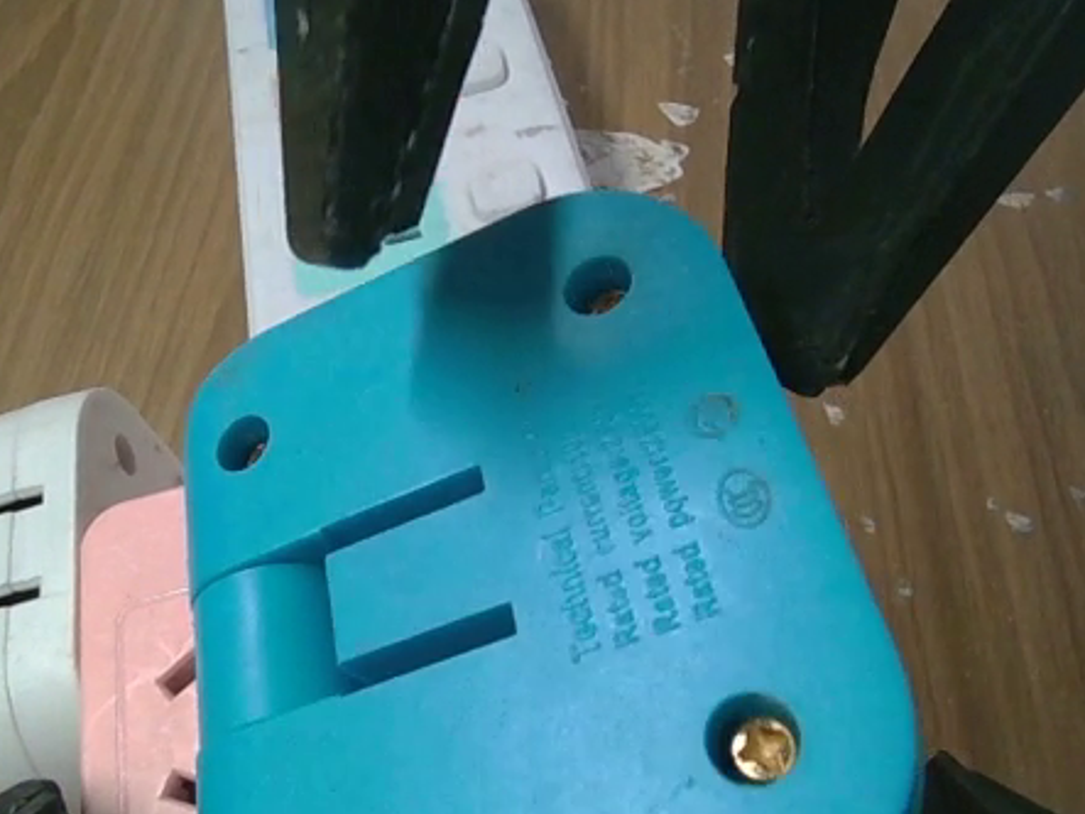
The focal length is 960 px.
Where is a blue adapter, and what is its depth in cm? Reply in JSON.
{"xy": [559, 726], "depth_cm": 6.5}
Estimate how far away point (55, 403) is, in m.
0.12
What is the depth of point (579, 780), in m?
0.06
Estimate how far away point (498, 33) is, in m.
0.23
